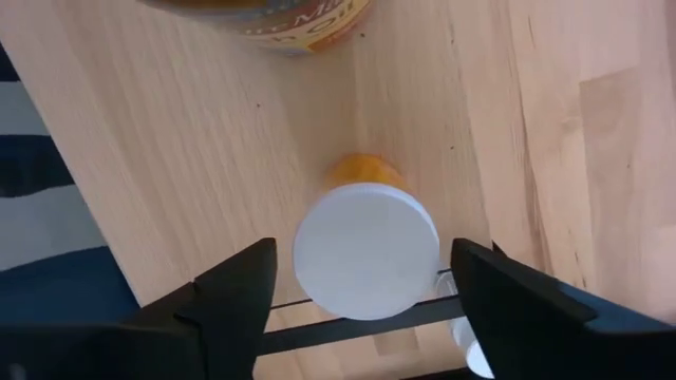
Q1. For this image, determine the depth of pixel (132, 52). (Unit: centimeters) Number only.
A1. 15.0

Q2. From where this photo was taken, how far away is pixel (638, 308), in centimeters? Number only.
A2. 34.1

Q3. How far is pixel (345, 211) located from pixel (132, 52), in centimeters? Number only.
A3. 12.6

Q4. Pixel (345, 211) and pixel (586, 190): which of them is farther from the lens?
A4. pixel (586, 190)

